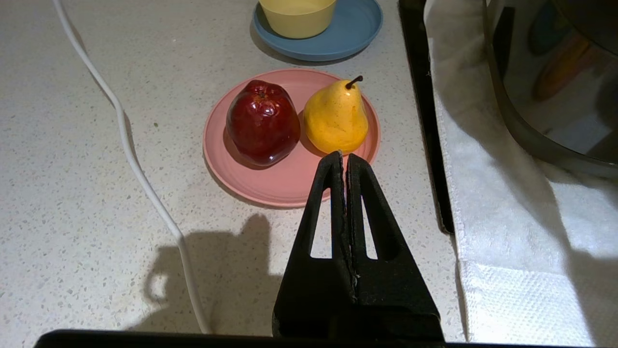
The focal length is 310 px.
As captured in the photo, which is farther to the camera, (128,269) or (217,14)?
(217,14)

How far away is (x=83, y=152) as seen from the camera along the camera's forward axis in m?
0.343

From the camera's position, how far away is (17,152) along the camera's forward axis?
0.340m

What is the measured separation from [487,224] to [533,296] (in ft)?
0.233

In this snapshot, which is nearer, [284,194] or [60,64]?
[284,194]

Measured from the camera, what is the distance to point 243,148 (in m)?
0.295

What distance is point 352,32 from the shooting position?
469 millimetres

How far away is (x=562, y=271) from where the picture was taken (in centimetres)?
28.3

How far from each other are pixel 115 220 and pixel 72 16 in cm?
38.0

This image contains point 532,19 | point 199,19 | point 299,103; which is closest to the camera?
point 532,19

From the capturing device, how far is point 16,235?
0.292 meters

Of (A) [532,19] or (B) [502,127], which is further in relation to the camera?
(B) [502,127]

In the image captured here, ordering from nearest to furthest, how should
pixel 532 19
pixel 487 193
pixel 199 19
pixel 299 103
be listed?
pixel 532 19
pixel 487 193
pixel 299 103
pixel 199 19

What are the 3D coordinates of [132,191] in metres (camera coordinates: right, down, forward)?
(-0.180, 0.013, 0.318)

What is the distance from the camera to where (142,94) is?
0.392 m

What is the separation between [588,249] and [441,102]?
211mm

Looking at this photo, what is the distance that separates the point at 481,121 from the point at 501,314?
8.63 inches

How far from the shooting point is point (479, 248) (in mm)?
295

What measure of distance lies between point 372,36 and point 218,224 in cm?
33.2

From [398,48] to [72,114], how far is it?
441 millimetres

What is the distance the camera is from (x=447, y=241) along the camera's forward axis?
303 mm

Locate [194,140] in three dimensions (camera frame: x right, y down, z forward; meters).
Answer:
(-0.130, -0.044, 0.357)

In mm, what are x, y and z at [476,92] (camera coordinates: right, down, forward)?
(212, -109, 396)
